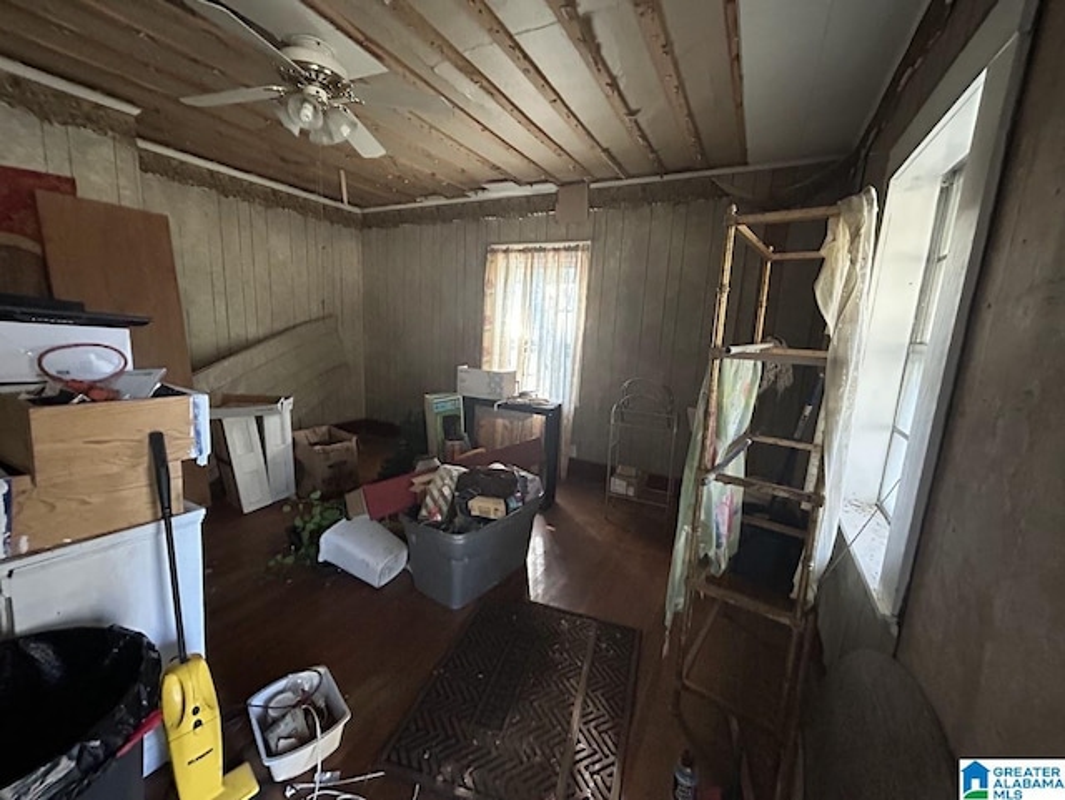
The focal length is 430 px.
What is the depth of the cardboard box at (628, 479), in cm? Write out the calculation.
Edges: (609, 478), (643, 485)
True size ≈ 26.1 cm
Size in pixels = √((643 − 609)² + (485 − 478)²) = 35 px
Distance = focal length × true size ÷ size in pixels = 430 × 26.1 ÷ 35 = 320.7 cm
